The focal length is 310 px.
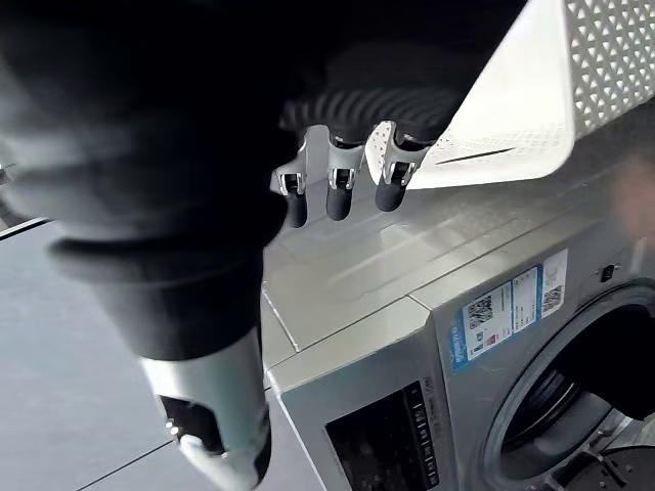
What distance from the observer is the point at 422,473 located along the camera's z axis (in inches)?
12.96

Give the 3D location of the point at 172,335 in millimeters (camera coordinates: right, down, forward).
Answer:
(-27, 14, 58)

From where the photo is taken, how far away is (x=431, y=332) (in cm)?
27.2

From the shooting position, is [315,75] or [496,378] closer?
[315,75]

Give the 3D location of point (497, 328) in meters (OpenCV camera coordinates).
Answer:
(0.181, 0.071, 0.312)

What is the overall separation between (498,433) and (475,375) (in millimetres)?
136

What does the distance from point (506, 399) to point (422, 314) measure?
202 millimetres

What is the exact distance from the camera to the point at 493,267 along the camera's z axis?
0.292 metres

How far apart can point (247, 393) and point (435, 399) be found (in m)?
0.288

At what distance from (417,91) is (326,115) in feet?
0.078

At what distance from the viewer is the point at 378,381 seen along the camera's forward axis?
0.261 metres

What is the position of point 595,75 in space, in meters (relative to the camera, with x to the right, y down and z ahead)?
(0.232, -0.154, 0.253)

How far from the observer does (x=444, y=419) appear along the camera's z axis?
32.1cm

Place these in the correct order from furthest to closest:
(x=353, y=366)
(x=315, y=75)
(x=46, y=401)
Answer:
(x=46, y=401), (x=353, y=366), (x=315, y=75)

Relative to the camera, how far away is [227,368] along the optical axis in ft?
0.213

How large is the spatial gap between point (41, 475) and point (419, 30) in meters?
1.114

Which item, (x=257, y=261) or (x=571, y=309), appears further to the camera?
(x=571, y=309)

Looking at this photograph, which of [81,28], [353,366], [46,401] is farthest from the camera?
[46,401]

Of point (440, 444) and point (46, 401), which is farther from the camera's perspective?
point (46, 401)

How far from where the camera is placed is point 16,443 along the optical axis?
0.685m

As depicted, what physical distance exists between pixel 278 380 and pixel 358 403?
0.070 metres

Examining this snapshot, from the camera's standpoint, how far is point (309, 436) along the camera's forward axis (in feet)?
0.820

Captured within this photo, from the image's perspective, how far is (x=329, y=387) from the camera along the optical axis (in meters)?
0.248
